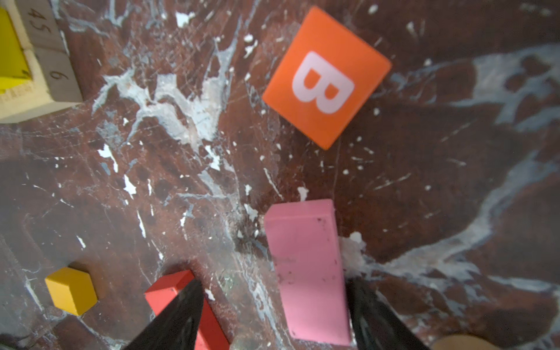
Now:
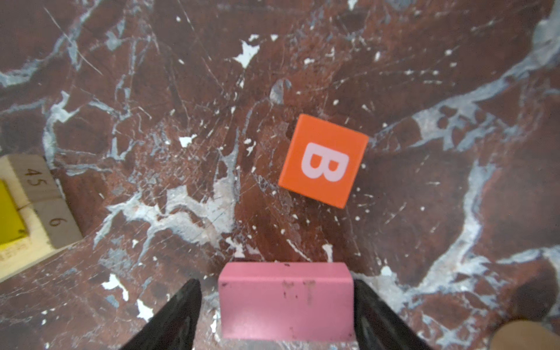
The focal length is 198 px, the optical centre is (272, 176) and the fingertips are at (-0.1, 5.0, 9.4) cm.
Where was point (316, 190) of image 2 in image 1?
[303, 119]
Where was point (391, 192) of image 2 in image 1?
[398, 155]
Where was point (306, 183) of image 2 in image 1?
[293, 105]
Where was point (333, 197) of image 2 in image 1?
[320, 133]
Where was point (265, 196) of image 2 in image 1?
[253, 113]
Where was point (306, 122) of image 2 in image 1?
[316, 21]
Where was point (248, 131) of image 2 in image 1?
[252, 25]
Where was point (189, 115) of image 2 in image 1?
out of view
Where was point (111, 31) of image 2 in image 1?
out of view
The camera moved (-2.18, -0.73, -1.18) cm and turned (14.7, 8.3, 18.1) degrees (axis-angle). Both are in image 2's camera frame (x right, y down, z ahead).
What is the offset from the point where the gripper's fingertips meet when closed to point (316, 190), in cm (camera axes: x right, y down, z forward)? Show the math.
In image 1: (303, 119)
Lens distortion: small
With the camera's turn undone = (303, 119) rotated by (-14.7, -8.3, -18.1) degrees = (263, 169)
Parallax in x = 263 - 316 = -53 px
Pixels from centre = 263 - 272 = -9 px
Depth = (focal length × move right - pixels from centre × move ahead) / parallax = (198 × (-2.18) - (-9) × (-1.18)) / (-53) = (-431.64 - 10.62) / (-53) = -442.26 / (-53) = 8.3 cm
Right of the camera = (x - centre x) × depth / focal length = (316 - 272) × 8.3 / 198 = 1.8 cm
Down from the camera = (y - centre y) × depth / focal length = (190 - 176) × 8.3 / 198 = 0.6 cm
From the fingertips = (right, down, depth) - fingertips = (1.8, 0.6, 8.3) - (-0.1, 5.0, 9.4) = (1.9, -4.4, -1.1) cm
Is that point where the fingertips would close? no
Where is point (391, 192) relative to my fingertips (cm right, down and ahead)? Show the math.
In image 1: (398, 155)
Lens distortion: small
With the camera's turn undone = (398, 155) rotated by (-14.7, -8.3, -18.1) degrees = (356, 174)
Parallax in x = 356 - 391 = -35 px
Pixels from centre = 356 - 272 = 84 px
Depth = (focal length × move right - pixels from centre × move ahead) / parallax = (198 × (-2.18) - 84 × (-1.18)) / (-35) = (-431.64 - (-99.12)) / (-35) = -332.52 / (-35) = 9.5 cm
Right of the camera = (x - centre x) × depth / focal length = (391 - 272) × 9.5 / 198 = 5.7 cm
Down from the camera = (y - centre y) × depth / focal length = (192 - 176) × 9.5 / 198 = 0.8 cm
From the fingertips = (right, down, depth) - fingertips = (5.7, 0.8, 9.5) - (-0.1, 5.0, 9.4) = (5.8, -4.2, 0.1) cm
Is that point where the fingertips would close? no
